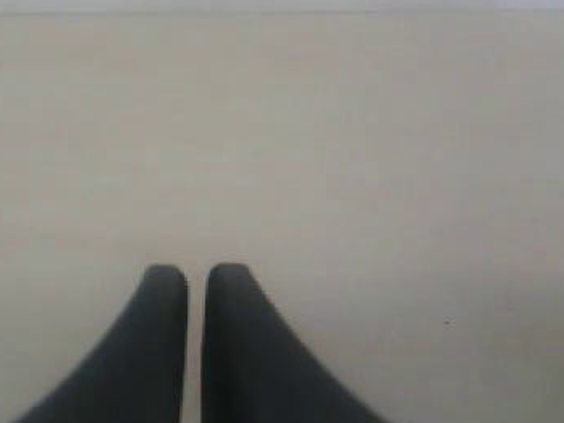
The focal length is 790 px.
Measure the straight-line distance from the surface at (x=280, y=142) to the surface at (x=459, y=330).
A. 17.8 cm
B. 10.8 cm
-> A
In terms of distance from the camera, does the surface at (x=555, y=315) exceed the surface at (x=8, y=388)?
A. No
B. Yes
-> B
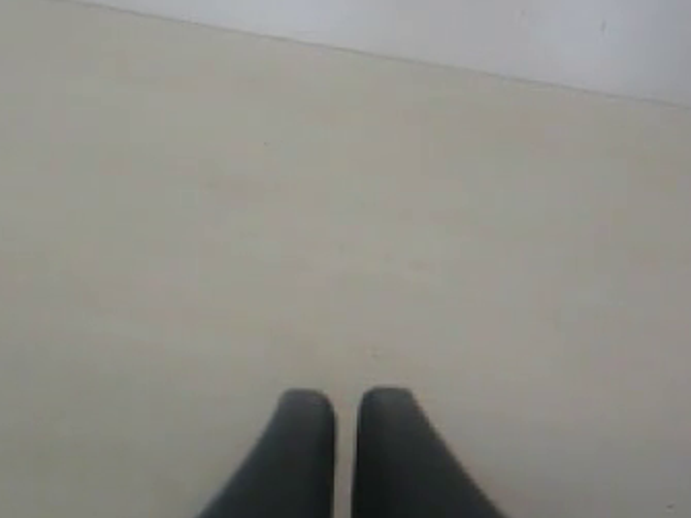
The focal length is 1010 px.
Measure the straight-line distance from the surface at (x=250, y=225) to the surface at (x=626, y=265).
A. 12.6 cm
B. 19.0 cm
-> B
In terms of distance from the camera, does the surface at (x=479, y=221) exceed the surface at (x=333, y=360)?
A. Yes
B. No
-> A
